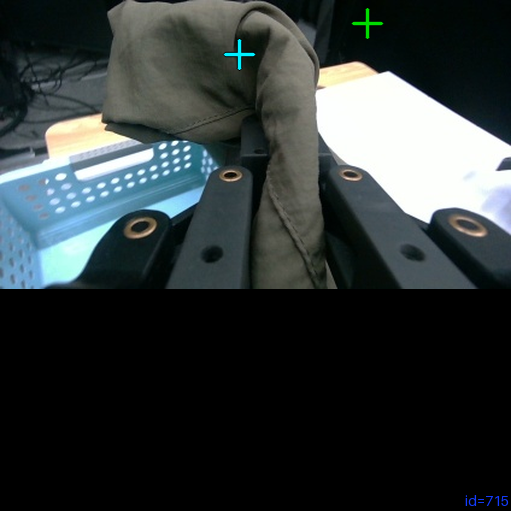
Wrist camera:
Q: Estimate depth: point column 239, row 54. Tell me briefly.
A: 10.4 centimetres or so.
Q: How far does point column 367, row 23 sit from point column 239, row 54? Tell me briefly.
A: Somewhere around 144.2 centimetres.
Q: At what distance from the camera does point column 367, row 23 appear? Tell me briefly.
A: Looks like 130.2 centimetres.
